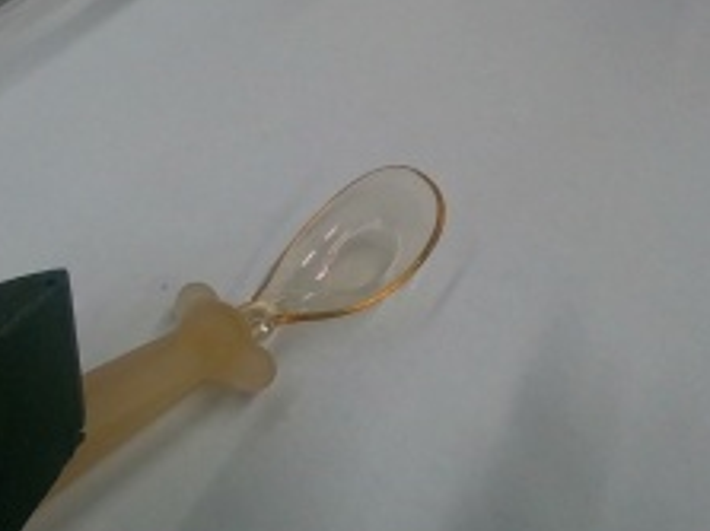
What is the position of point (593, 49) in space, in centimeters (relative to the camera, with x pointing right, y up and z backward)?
(7.7, 7.0, -22.2)

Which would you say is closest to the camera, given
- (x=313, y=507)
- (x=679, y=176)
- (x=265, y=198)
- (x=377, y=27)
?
(x=313, y=507)

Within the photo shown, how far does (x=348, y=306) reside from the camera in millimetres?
151

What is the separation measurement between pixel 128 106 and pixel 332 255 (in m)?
0.072

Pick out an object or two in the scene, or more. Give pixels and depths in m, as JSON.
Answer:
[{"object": "amber spoon", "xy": [288, 297], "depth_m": 0.153}]

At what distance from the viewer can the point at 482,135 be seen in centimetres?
19.2

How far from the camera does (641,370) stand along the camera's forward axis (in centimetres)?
15.3

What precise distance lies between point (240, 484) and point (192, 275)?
0.160ft

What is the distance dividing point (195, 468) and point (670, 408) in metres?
0.099

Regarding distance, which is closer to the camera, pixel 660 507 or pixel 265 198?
pixel 660 507

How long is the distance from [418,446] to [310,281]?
0.044 m

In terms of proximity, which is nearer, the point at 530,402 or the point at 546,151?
the point at 530,402

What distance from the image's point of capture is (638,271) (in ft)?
0.555

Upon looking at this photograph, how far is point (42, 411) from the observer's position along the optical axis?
75 millimetres

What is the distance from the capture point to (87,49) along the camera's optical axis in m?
0.195

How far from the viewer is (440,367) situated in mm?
147

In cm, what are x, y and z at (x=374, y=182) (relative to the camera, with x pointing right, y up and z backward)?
(0.5, 2.1, -17.6)

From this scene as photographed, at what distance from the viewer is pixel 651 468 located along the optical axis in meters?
0.139
